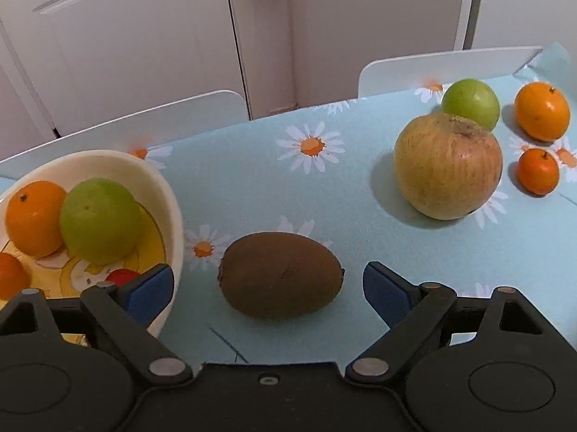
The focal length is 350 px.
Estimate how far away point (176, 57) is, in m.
1.08
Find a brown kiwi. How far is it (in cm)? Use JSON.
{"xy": [272, 275], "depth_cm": 16.4}
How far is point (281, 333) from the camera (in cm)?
17.8
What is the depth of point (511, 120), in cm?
27.1
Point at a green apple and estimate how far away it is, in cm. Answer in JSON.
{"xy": [470, 98], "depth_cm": 23.2}
